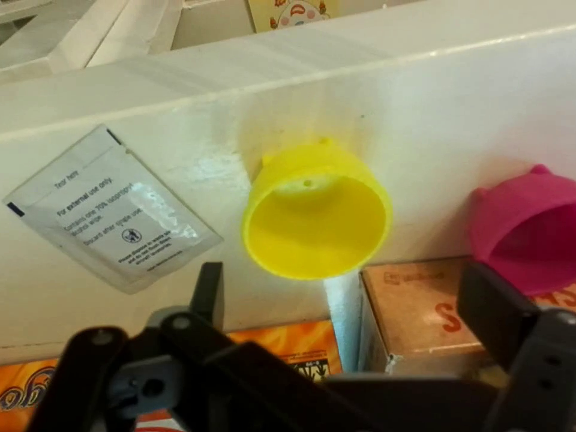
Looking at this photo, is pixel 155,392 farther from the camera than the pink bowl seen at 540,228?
Nope
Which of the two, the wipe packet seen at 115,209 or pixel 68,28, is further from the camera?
Pixel 68,28
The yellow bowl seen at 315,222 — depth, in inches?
About 8 in
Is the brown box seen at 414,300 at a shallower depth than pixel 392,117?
Nope
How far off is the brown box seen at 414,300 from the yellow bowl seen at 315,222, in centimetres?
About 7 cm
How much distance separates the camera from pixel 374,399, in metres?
About 0.09 m
